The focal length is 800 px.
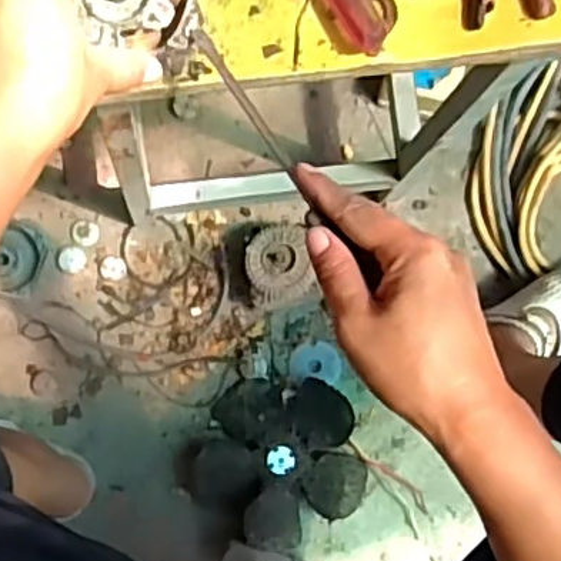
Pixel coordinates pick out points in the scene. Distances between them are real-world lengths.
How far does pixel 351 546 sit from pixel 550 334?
0.32 metres

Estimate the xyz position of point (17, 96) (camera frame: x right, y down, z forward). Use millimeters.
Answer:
(-115, -79, 355)

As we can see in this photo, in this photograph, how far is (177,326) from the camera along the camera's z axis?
904mm

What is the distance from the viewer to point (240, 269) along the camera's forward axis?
0.89m

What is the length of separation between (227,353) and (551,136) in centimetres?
44.9

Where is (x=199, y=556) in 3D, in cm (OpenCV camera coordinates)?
(-9.1, 30.8, 86.0)

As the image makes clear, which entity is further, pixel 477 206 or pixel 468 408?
pixel 477 206

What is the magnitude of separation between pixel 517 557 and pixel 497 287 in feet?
2.04

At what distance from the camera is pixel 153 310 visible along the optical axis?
0.91 meters

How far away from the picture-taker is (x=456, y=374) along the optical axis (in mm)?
381

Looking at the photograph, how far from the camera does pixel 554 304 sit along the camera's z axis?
888 mm

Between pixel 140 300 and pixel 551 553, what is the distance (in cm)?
62.7

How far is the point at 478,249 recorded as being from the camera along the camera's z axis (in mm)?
966

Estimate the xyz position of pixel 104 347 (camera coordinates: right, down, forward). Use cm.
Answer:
(-20.1, 7.8, 90.1)

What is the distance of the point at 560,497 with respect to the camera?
368mm

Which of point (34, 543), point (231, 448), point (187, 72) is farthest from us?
point (231, 448)

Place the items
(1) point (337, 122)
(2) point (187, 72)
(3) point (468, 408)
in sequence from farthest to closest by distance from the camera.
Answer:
(1) point (337, 122)
(2) point (187, 72)
(3) point (468, 408)

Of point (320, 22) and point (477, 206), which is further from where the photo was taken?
point (477, 206)

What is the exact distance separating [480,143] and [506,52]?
1.482ft

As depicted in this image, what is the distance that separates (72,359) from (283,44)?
50.6 centimetres

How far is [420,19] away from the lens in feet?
1.73

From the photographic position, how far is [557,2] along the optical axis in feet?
1.72
